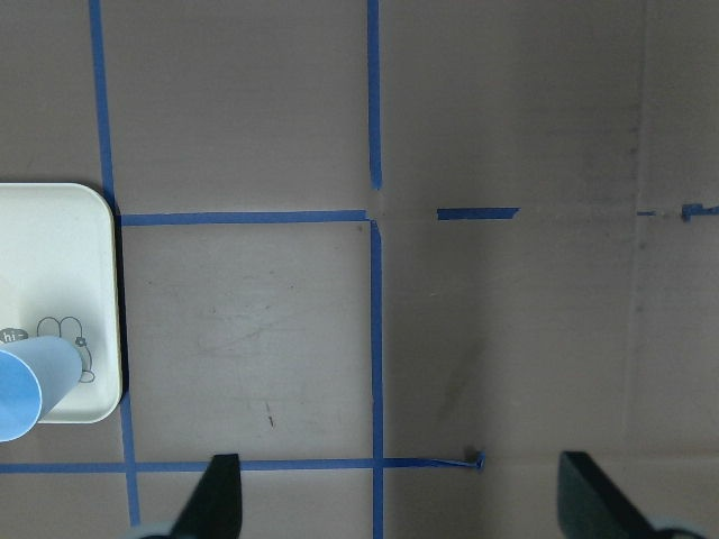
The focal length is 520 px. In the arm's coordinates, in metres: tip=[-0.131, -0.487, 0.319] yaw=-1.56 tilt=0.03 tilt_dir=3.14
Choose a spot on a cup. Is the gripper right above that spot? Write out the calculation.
Cup: at (41, 367)
Spot straight below the gripper: (375, 286)
Gap right in the picture ~ -0.273 m
Gap up in the picture ~ -0.052 m
Picture right, in the arm's axes = (cos(yaw), sin(yaw)) = (cos(-1.56), sin(-1.56)) = (0.011, -1.000)
Picture up, in the arm's axes = (-sin(yaw), cos(yaw)) = (1.000, 0.011)
Move = gap right * picture right + gap up * picture up = -0.273 * (0.011, -1.000) + (-0.052) * (1.000, 0.011) = (-0.055, 0.272) m
Goal = tip + move = (-0.131, -0.487) + (-0.055, 0.272) = (-0.186, -0.215) m
Length of the move = sqrt((-0.055)**2 + 0.272**2) = 0.278 m
Lined up (within 0.02 m)? 0.278 >= 0.02, so no
